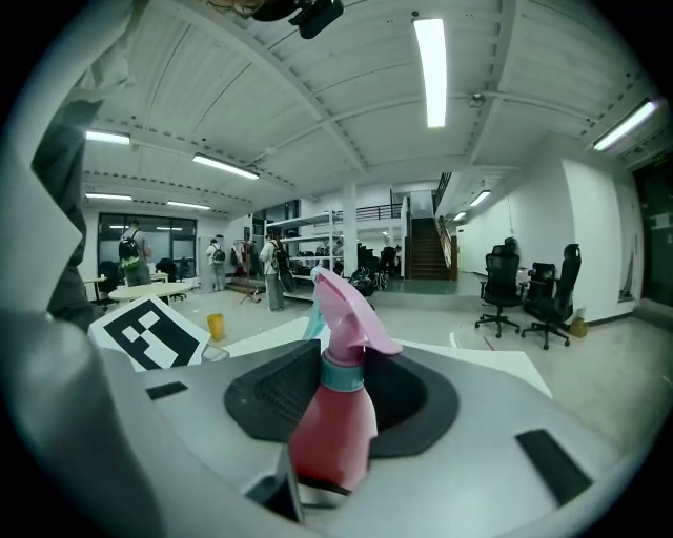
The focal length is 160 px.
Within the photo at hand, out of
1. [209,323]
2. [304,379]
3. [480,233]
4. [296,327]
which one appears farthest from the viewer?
[480,233]

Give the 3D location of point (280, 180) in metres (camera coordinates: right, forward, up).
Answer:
(-1.305, 3.083, 1.841)

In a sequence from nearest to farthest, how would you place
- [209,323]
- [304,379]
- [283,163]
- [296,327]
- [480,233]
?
[304,379] → [296,327] → [209,323] → [283,163] → [480,233]

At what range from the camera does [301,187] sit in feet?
11.07

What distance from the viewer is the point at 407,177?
271.8 centimetres

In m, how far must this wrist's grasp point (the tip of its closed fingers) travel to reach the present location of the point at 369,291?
2.54

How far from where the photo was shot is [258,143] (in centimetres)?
191.6

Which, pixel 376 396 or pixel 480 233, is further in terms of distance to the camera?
pixel 480 233

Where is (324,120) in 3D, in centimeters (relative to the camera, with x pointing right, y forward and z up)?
(-19.4, 151.9, 175.0)

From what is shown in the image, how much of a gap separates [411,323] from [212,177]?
4.60m

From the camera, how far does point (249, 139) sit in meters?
1.79

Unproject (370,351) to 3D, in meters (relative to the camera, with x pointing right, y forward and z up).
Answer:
(0.019, 0.094, -0.056)

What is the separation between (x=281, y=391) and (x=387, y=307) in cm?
314.5

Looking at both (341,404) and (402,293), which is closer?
(341,404)

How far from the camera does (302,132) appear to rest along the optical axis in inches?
71.59

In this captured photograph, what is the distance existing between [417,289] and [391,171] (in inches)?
95.35

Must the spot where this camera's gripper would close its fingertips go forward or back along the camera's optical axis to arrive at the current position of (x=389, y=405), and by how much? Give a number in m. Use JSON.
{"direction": "back", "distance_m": 0.030}

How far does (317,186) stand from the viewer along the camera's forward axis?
128.05 inches

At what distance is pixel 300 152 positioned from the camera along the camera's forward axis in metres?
2.28

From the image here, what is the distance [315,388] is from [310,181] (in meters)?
3.78

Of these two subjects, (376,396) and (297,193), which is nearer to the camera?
(376,396)

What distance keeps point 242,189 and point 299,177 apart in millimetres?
1482

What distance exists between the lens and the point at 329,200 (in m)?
4.30

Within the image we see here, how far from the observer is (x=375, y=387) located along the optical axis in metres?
0.09

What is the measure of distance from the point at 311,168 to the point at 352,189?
90.7 cm

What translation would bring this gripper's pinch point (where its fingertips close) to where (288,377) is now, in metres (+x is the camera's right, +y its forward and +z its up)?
(-0.021, -0.033, -0.008)

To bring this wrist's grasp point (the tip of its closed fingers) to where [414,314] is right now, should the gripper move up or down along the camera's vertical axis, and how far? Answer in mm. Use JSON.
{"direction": "down", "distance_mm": 810}
